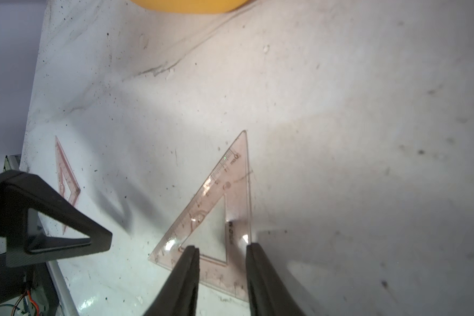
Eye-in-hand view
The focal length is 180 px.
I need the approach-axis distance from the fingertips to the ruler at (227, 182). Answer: 2.7 centimeters
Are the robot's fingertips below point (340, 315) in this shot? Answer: no
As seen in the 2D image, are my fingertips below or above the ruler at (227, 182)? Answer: below
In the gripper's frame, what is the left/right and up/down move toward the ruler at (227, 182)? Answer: 0.3 centimeters to the right / 2.3 centimeters up
